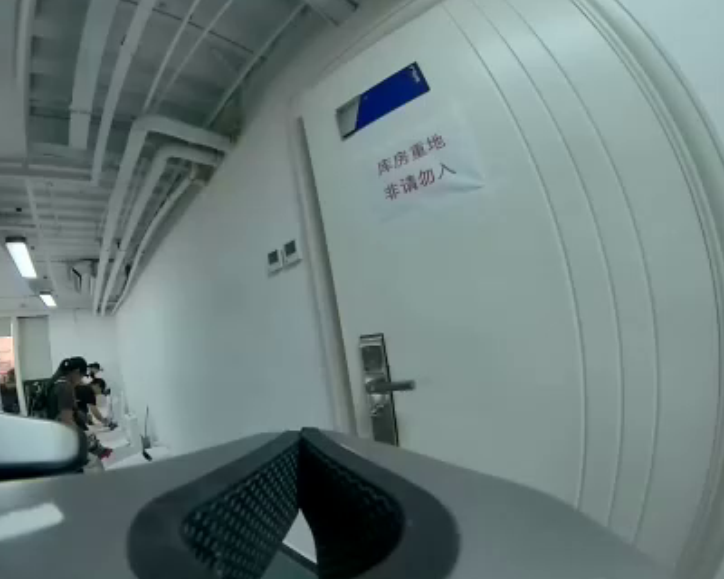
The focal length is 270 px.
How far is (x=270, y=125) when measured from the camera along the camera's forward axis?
1058 millimetres

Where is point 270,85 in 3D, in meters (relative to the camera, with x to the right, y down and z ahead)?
(-0.381, -0.955, 1.061)

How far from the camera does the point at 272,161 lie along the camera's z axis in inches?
41.36

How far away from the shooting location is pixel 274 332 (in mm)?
1064

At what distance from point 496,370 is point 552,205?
1.122 ft

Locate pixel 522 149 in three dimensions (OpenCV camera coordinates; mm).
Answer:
(338, -287, 516)

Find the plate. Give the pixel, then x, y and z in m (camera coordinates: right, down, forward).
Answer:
(375, 388), at (0.040, 0.256, 0.693)

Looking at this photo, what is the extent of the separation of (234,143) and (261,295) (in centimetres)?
84.6

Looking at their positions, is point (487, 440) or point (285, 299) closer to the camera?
point (487, 440)

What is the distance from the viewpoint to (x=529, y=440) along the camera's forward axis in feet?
1.616

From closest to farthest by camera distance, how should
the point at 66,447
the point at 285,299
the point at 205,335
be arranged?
the point at 66,447 → the point at 285,299 → the point at 205,335

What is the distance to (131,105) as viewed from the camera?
0.997m

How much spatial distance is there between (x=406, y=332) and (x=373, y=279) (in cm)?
15.7

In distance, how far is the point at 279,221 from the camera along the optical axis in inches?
40.41

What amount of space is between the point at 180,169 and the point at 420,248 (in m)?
1.554

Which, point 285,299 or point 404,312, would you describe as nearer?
point 404,312

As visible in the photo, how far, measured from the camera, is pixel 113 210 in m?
1.431

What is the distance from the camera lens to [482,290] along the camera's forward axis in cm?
56.8
